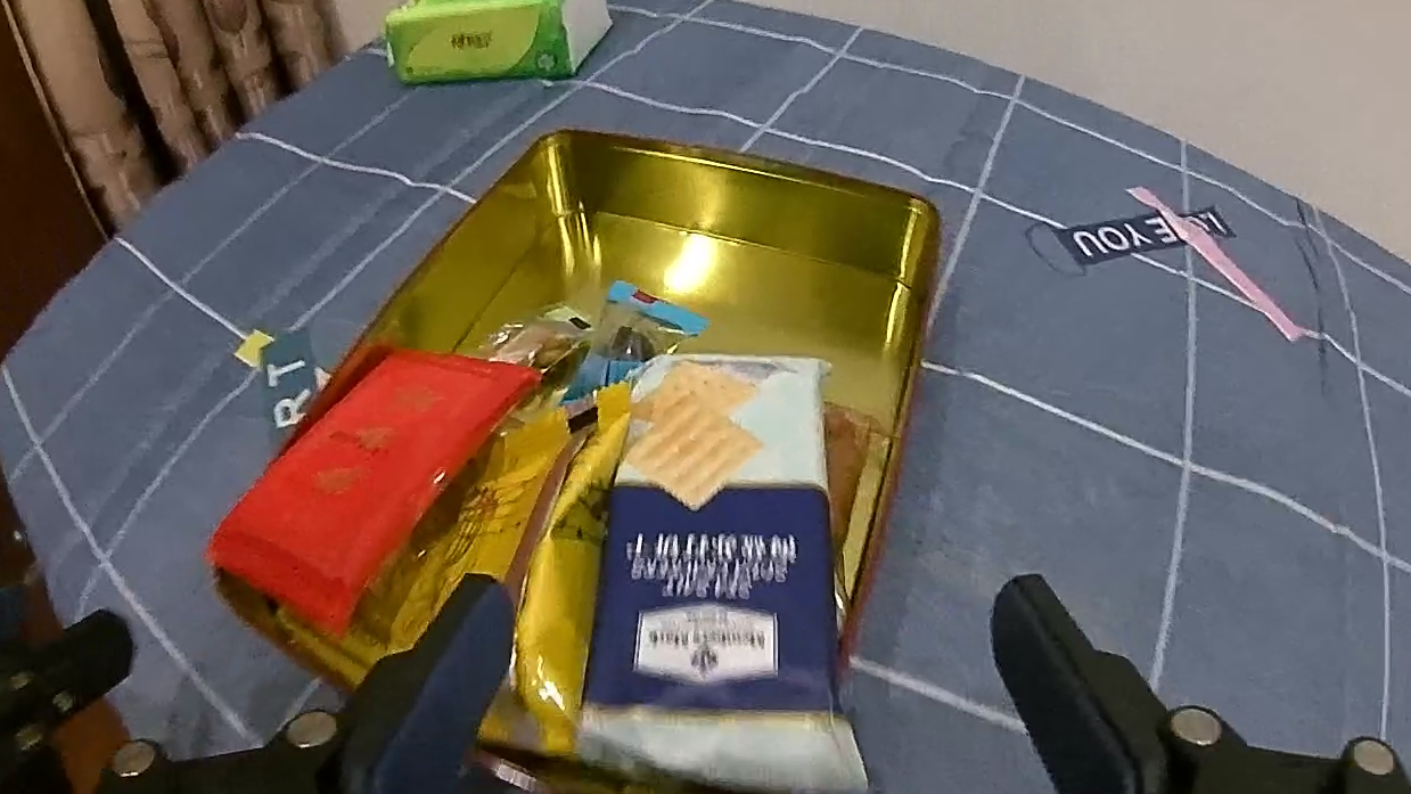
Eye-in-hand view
Which direction, as seen by the camera, would carry the red packet at column 341, row 501 away from the navy sea salt cracker pack at column 713, row 645 rather than toward it: left or right?
left

In a y-up frame laid over the photo, is the y component of the offset vector from the red packet at column 341, row 501 toward the green tissue pack at column 505, row 17 positive or negative?
positive

If the navy sea salt cracker pack at column 713, row 645 gets picked up only if it is not closer to the camera than the green tissue pack at column 505, row 17, does the navy sea salt cracker pack at column 713, row 645 get picked up?
no

Does the red packet at column 341, row 501 lie within pixel columns 0 to width / 2?
yes

